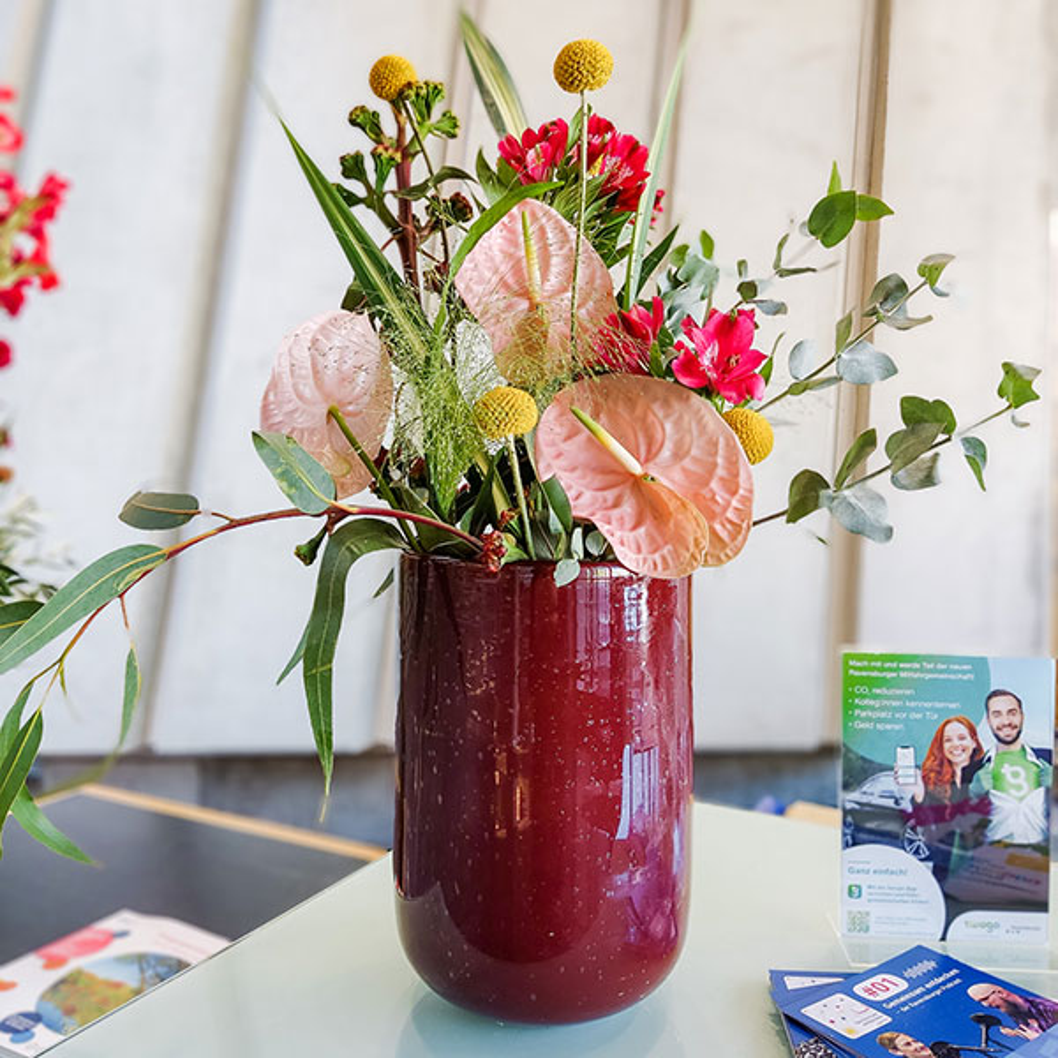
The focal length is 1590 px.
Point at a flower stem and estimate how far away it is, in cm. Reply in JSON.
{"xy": [581, 219], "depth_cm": 97.8}
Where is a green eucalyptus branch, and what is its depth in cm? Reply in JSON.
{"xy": [891, 462], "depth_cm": 105.2}
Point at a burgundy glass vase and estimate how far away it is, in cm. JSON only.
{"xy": [542, 785], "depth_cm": 100.3}
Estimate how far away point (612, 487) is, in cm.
95.0
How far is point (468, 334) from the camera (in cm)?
99.4
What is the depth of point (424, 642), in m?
1.041
